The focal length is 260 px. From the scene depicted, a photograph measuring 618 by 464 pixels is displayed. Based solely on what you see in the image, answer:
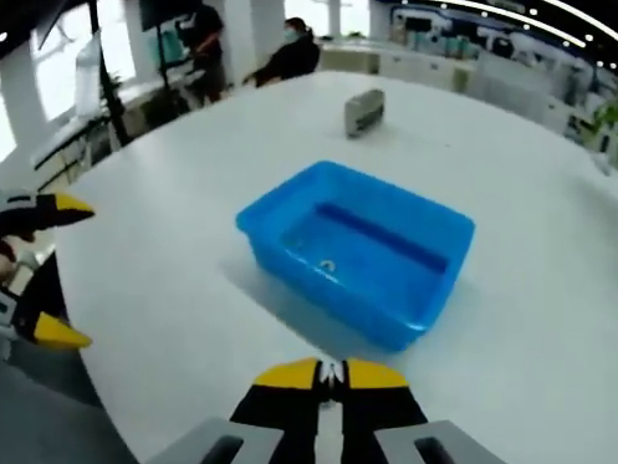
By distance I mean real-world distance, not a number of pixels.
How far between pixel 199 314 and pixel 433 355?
0.193 m

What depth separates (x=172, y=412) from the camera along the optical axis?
0.143m

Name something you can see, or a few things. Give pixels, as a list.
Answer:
- small washer [328, 268]

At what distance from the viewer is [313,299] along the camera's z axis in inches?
8.02

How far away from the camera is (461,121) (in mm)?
523

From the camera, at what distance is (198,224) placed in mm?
294

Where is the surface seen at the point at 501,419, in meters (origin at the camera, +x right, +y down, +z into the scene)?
(0.137, 0.140, 0.117)

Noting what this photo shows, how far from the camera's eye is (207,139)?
1.592 ft

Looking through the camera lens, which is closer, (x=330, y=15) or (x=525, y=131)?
(x=525, y=131)

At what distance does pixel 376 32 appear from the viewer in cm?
405.4

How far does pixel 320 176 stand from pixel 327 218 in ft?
0.150

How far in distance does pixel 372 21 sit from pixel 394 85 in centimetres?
484.6

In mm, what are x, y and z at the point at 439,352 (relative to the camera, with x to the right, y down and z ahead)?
(98, 93, 169)

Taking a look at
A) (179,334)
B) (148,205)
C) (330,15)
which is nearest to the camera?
(179,334)

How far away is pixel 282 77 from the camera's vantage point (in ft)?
4.878

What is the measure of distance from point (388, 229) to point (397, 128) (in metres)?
0.312

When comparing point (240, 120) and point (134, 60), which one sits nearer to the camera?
point (240, 120)

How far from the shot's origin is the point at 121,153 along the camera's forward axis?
0.516 metres
